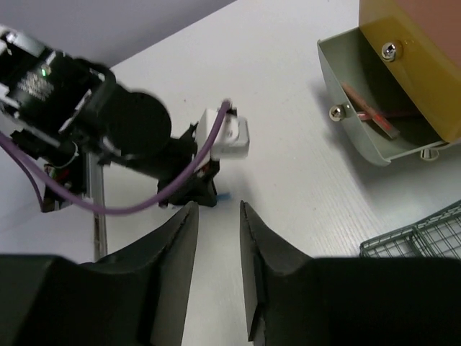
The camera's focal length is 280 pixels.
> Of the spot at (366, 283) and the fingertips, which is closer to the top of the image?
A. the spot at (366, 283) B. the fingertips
B. the fingertips
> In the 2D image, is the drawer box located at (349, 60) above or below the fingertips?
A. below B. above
B. above
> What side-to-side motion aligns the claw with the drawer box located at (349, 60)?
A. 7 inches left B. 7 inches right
B. 7 inches right
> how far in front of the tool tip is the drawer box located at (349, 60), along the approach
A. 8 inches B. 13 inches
B. 13 inches
